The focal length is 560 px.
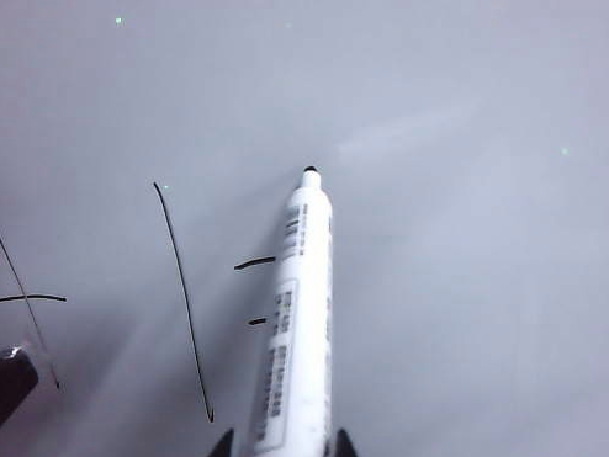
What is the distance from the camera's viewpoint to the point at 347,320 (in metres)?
0.226

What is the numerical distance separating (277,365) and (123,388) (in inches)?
8.60

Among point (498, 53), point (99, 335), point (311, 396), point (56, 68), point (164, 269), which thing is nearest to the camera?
point (311, 396)

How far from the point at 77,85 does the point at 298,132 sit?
9.2 cm

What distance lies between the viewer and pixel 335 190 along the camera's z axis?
0.200 m

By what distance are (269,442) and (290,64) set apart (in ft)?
0.415

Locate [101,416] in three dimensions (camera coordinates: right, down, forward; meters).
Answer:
(-0.113, 0.105, 0.323)

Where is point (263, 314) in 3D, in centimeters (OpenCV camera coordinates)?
(-1.8, 3.7, 24.1)

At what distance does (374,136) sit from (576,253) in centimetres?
7.6

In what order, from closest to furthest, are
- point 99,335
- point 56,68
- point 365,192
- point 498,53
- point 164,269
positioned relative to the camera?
point 498,53
point 365,192
point 56,68
point 164,269
point 99,335

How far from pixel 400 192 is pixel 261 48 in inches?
2.62

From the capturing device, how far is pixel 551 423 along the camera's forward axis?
0.692 feet

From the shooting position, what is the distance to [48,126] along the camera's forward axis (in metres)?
0.237

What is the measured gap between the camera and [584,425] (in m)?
0.206

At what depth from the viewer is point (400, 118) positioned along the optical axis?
17.9cm

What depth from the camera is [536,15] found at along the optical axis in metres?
0.151

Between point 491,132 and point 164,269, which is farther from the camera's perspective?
point 164,269

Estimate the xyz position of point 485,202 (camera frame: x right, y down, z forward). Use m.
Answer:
(0.059, -0.009, 0.181)

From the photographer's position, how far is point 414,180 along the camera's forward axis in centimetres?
18.7

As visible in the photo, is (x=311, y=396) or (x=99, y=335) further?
(x=99, y=335)

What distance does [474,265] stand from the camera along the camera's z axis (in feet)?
0.633

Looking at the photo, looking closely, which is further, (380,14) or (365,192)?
(365,192)

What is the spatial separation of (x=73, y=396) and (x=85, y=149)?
0.159m
